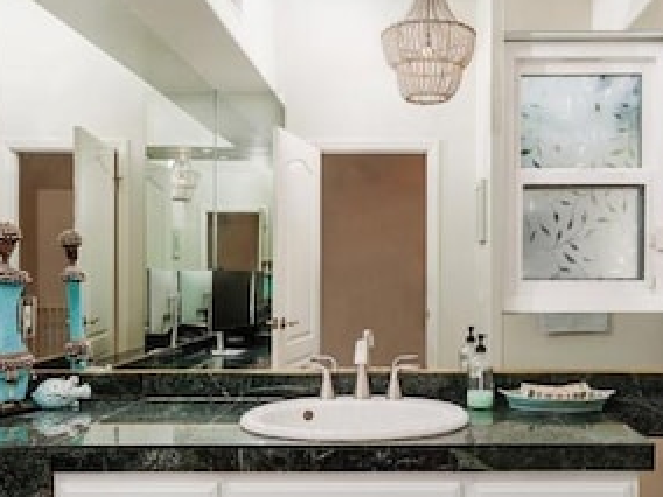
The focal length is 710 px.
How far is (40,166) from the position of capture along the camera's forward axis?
2410 millimetres

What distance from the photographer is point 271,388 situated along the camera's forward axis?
2288 mm

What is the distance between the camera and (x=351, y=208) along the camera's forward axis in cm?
235

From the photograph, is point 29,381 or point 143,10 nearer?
point 29,381

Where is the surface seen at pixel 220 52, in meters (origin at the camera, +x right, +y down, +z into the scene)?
(-0.36, -0.65, 2.44)

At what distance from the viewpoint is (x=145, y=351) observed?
7.88ft

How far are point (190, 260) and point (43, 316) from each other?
488 mm

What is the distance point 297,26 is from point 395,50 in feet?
1.11

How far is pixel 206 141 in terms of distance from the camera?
2491 mm

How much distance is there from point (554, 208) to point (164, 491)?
1459 mm

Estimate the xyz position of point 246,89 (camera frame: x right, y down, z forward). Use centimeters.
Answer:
(-27, -53, 244)

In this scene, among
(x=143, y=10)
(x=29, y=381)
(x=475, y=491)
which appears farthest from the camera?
(x=143, y=10)

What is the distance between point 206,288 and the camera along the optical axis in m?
2.43

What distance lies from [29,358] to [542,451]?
58.3 inches

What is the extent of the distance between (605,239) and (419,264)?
0.63 meters

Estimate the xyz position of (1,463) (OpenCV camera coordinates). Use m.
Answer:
(-0.76, 0.50, 1.73)

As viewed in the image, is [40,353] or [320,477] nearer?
[320,477]

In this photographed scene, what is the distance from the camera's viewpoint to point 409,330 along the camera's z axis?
2.28 m

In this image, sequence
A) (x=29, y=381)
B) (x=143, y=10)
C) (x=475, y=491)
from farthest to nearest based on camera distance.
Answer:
1. (x=143, y=10)
2. (x=29, y=381)
3. (x=475, y=491)

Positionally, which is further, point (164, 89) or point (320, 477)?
point (164, 89)

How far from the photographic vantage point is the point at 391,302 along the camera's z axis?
7.54 ft

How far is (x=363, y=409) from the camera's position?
2085 mm

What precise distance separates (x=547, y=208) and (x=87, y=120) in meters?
1.57
